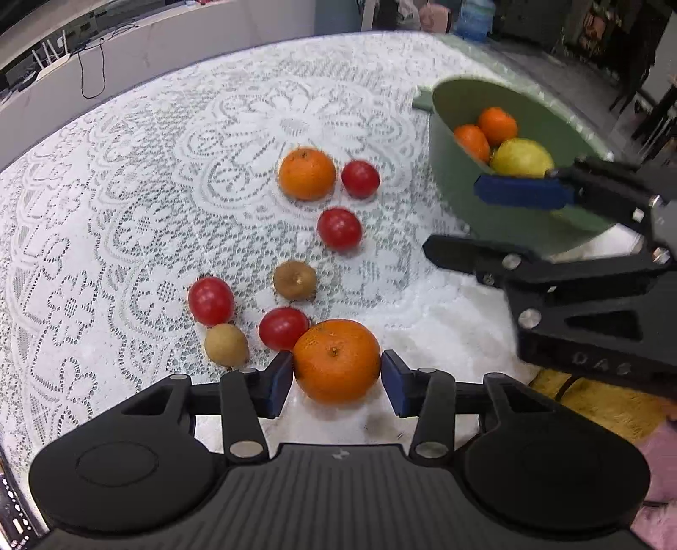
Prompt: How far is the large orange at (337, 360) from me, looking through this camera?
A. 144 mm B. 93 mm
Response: A.

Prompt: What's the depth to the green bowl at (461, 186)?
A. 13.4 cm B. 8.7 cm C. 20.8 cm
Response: C.

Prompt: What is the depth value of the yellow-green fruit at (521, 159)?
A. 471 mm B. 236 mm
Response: B.

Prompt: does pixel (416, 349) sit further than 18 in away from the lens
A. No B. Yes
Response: A.

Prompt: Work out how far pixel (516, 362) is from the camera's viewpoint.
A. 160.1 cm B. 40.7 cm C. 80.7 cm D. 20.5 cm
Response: D.

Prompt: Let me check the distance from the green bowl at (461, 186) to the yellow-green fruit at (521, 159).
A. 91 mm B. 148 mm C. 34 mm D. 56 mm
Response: A.

